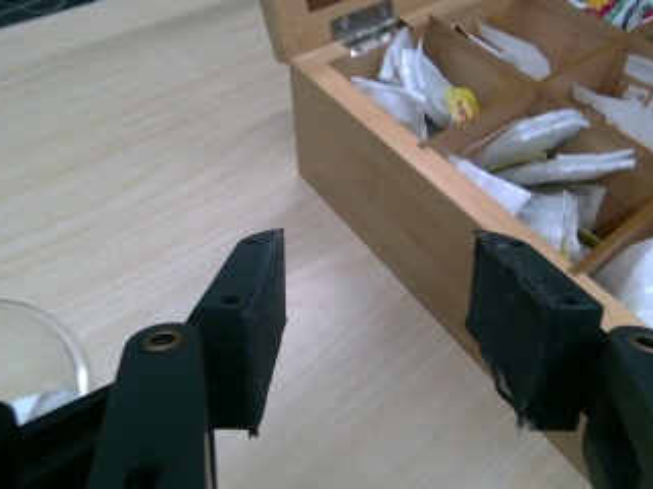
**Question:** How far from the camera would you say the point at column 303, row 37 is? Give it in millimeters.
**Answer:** 208

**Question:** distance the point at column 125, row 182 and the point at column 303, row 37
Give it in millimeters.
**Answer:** 136

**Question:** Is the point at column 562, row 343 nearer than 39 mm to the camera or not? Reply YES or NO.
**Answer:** NO

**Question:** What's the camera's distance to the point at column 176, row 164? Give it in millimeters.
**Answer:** 274

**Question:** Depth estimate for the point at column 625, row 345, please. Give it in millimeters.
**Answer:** 66

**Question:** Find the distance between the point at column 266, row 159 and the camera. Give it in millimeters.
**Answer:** 274

